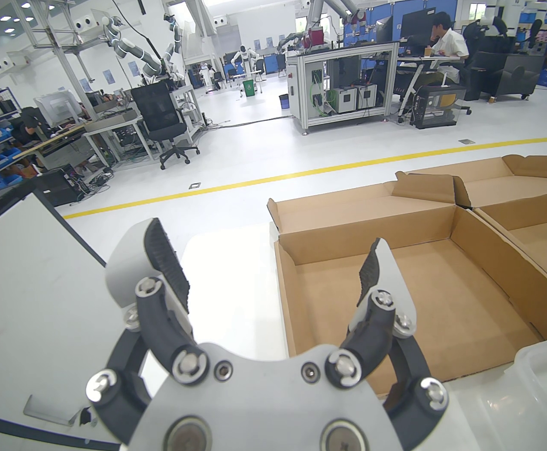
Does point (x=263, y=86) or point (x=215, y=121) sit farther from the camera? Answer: point (x=263, y=86)
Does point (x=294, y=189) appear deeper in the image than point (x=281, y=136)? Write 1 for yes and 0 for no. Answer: 0
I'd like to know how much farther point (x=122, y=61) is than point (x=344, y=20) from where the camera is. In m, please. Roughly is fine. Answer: 0.8 m
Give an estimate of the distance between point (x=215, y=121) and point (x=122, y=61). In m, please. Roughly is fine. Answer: 2.0 m
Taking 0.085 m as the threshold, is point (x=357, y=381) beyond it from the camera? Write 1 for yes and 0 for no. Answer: 0
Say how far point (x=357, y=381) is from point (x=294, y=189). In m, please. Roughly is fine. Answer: 1.9 m
